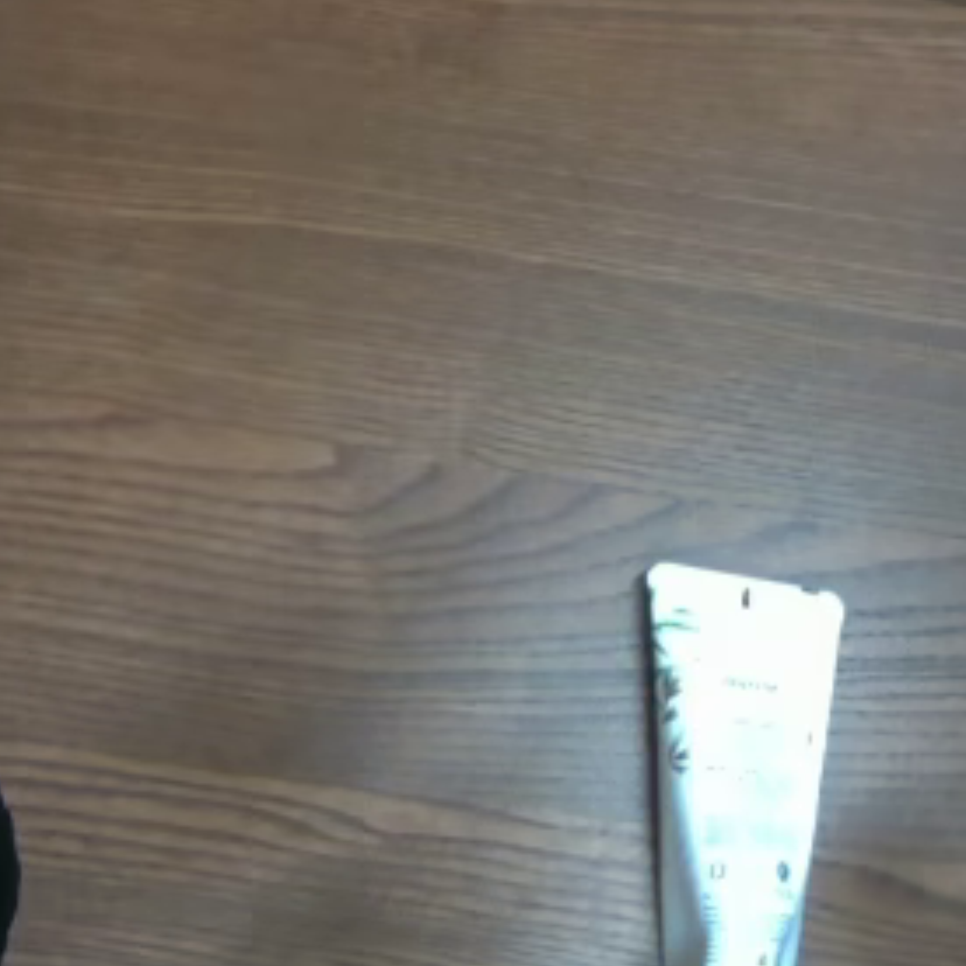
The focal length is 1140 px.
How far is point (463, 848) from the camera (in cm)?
39.8
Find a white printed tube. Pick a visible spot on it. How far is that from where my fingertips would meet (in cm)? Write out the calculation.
Where the fingertips would meet: at (582, 836), depth ≈ 9.5 cm
White printed tube: at (740, 628), depth ≈ 41.9 cm
Forward = object depth - fingertip depth = 41.9 - 9.5 = 32.4 cm
Right of the fingertips ≈ 5.5 cm
Down from the fingertips ≈ 3.8 cm
Straight-line distance = √(forward² + right² + down²) = √(32.4² + 5.5² + 3.8²) = 33.1 cm
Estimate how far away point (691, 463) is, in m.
0.448
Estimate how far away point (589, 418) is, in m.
0.449
